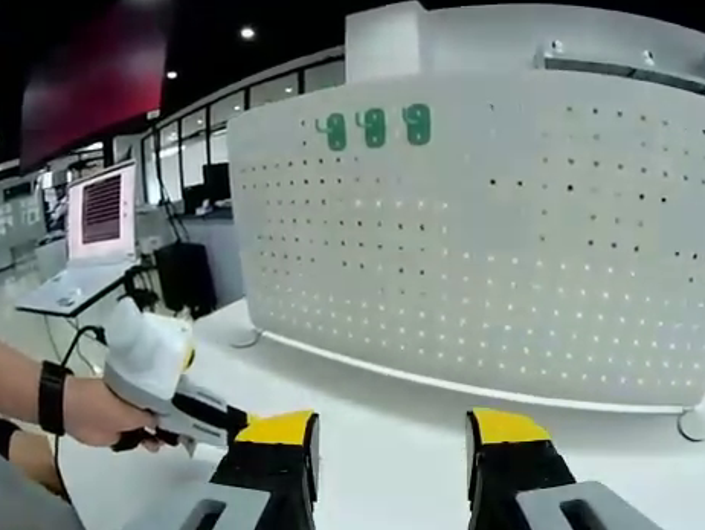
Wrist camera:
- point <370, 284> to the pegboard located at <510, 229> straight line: 7.1 inches
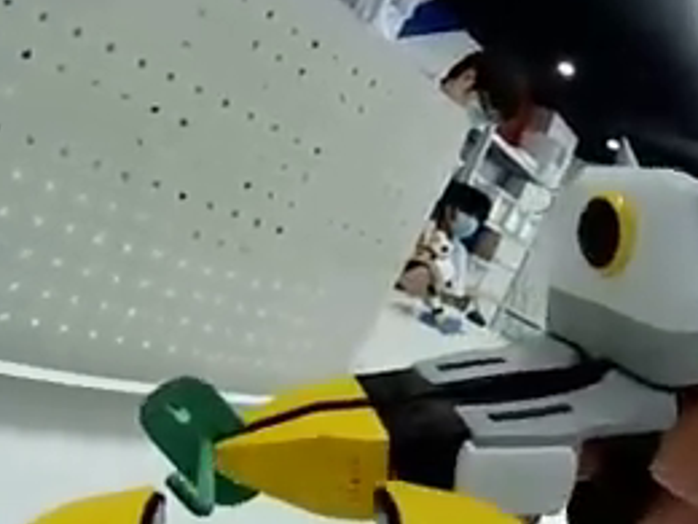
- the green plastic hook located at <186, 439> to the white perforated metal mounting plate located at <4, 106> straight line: 10.6 inches
